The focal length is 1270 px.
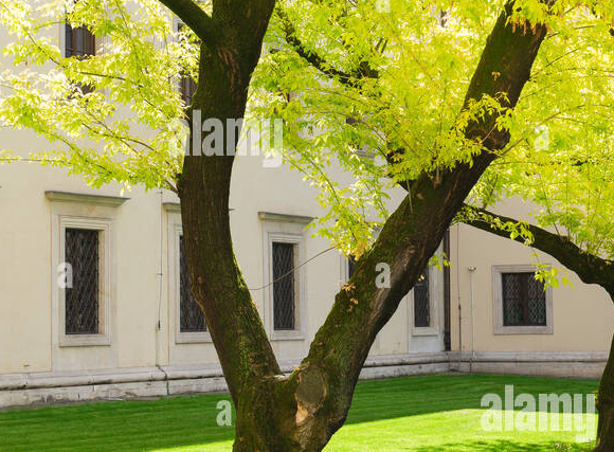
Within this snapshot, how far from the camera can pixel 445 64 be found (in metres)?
12.9

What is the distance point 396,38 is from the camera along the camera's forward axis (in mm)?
13261

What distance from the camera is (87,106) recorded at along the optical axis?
517 inches

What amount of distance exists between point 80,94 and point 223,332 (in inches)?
151

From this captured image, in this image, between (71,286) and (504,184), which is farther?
(71,286)

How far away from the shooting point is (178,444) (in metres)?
18.7

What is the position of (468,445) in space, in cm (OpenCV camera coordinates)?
(252, 343, 2016)

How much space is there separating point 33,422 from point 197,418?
3.16 metres

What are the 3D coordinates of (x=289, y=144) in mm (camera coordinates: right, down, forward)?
(-195, -897, 13925)

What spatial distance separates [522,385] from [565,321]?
4.07m

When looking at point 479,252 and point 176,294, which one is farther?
point 479,252

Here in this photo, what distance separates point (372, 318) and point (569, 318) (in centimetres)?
2767

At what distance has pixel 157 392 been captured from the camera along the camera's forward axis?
1051 inches

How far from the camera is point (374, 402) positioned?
27432mm

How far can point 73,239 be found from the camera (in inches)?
1003

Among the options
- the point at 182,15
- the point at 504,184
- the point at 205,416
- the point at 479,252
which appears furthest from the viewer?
the point at 479,252

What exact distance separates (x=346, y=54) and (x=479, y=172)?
286 cm

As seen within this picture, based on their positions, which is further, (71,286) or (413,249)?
(71,286)

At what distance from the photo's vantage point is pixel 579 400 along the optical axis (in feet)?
93.8

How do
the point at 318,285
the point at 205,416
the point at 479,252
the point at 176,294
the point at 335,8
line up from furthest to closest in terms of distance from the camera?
1. the point at 479,252
2. the point at 318,285
3. the point at 176,294
4. the point at 205,416
5. the point at 335,8

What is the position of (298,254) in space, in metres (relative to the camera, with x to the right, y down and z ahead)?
(-0.24, 0.73, 32.34)

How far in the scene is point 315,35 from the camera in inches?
525

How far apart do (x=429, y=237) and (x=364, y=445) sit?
363 inches
